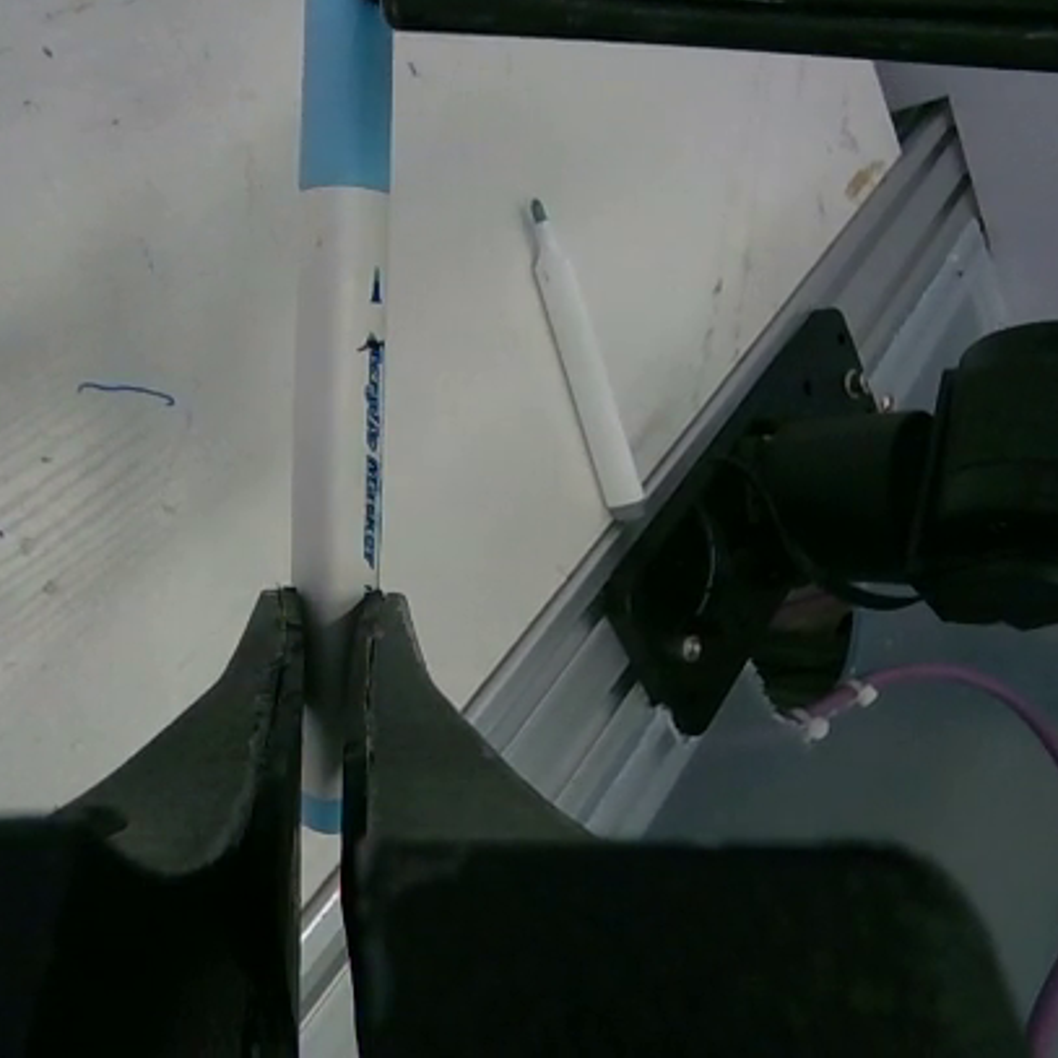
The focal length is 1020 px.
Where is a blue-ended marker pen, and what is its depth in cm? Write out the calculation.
Pixel: (334, 409)
Edge pixels: (294, 394), (382, 396)
Span in the image = √((382 - 294)² + (396 - 394)²) = 88 px
Physical span ≈ 1.2 cm
Depth = focal length · physical span / span in the image = 1020 · 1.2 / 88 = 13.9 cm
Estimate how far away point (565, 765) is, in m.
0.328
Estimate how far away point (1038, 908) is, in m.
0.593
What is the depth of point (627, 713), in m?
0.350
